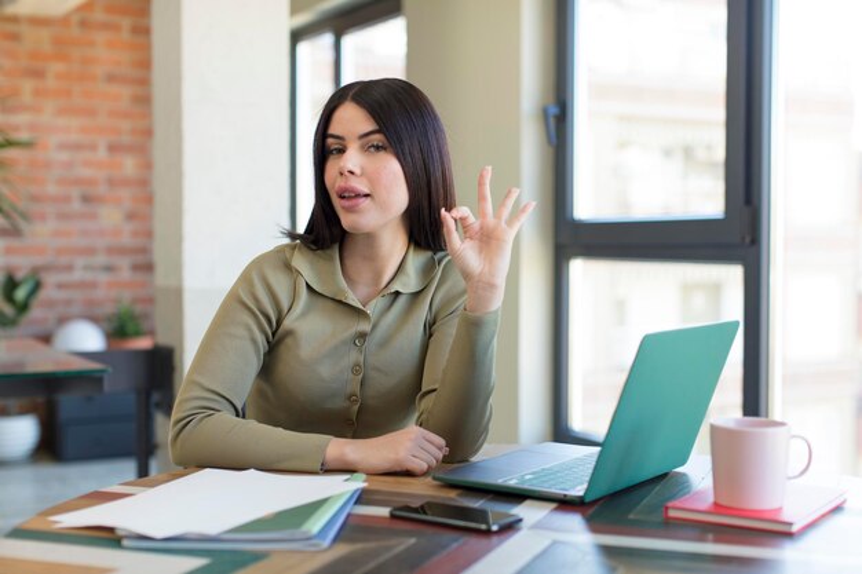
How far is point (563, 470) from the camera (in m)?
1.213
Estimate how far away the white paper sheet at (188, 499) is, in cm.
109.3
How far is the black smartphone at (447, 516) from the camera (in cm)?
107.2
